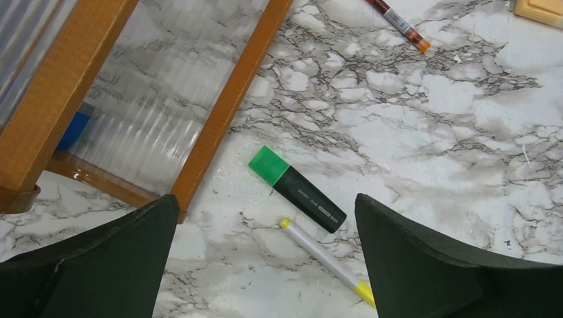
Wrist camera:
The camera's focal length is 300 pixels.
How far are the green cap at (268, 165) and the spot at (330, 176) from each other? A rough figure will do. ~7 centimeters
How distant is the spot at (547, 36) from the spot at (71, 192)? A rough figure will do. ~52 centimeters
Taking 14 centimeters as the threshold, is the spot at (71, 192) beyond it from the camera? Yes
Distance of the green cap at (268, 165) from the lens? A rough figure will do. ~28 centimeters
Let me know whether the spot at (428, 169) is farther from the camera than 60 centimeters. No
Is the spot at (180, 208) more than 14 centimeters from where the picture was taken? Yes
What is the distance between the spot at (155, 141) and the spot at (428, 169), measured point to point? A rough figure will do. ~28 centimeters
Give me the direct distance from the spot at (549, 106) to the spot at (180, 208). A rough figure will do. ~39 centimeters
